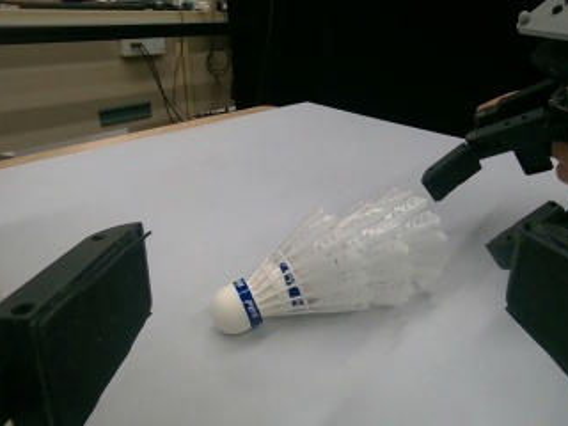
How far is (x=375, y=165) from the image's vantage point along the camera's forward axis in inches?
16.84

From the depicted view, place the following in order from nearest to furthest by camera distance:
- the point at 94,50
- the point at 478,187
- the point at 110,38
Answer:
the point at 478,187
the point at 110,38
the point at 94,50

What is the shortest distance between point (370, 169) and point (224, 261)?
22.0 cm

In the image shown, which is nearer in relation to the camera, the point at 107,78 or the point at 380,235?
the point at 380,235

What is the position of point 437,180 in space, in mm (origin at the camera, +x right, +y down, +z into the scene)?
(112, -24, 278)

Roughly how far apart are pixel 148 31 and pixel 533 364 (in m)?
1.27

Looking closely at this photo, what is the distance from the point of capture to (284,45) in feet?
4.81

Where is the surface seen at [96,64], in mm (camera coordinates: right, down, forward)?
(-675, -535, 1387)

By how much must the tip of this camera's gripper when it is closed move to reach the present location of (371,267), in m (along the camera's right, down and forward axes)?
(0.037, 0.022, 0.097)

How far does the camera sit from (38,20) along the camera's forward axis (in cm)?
122.5

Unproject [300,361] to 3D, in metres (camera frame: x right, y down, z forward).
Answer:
(0.009, 0.075, 0.193)

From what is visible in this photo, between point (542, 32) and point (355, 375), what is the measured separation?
21.1cm

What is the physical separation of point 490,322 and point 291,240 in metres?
0.12

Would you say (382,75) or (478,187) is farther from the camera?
(382,75)

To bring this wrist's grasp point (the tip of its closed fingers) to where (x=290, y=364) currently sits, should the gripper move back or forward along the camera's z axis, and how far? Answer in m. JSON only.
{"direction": "forward", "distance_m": 0.078}

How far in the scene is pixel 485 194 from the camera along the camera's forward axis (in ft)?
1.20

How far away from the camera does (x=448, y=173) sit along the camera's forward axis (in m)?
0.28

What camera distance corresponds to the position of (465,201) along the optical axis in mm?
352

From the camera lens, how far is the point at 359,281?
208mm

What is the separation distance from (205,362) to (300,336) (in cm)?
5.2

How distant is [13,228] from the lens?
29.9 centimetres

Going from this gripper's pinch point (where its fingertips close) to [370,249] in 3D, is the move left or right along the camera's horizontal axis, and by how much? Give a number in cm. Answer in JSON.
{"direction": "right", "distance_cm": 3.6}

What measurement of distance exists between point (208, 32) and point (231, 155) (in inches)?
40.67

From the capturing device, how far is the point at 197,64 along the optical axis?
1670mm

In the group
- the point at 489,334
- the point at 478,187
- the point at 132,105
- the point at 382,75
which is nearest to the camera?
the point at 489,334

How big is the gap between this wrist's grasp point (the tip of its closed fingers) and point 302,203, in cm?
23.5

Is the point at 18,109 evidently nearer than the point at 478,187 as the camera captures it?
No
